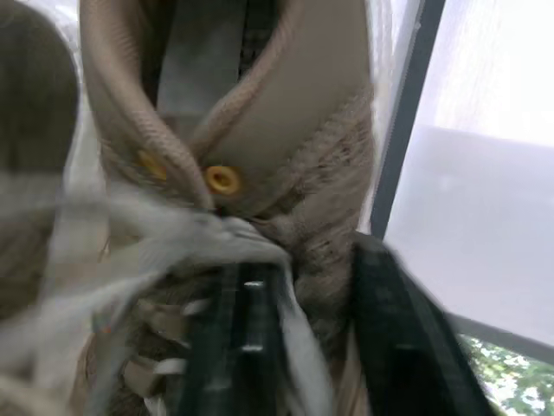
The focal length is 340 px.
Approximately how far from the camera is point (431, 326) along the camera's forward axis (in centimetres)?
6.6

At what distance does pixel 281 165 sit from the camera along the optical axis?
6.8 centimetres

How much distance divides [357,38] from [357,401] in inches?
3.04

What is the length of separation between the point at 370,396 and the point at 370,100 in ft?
0.206

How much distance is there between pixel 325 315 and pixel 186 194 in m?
0.042

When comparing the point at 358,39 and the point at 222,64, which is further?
the point at 222,64

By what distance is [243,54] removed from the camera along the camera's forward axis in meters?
0.089

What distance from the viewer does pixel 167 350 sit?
8.3 centimetres

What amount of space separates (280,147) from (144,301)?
0.048 m

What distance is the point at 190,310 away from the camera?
0.076m

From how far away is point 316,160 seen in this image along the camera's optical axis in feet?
0.223

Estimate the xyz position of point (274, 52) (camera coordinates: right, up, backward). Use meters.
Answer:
(0.000, 0.029, -0.062)

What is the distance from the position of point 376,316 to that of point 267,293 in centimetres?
2.3

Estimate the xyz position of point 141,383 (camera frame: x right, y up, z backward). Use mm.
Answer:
(-33, -43, -82)

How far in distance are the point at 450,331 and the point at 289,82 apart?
0.058 meters

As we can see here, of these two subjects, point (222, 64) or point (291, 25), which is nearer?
point (291, 25)

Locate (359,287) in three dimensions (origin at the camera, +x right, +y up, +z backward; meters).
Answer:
(0.019, -0.018, -0.077)

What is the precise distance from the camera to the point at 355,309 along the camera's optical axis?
80 mm

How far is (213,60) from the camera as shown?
0.296 feet

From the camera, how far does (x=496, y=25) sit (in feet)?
1.544
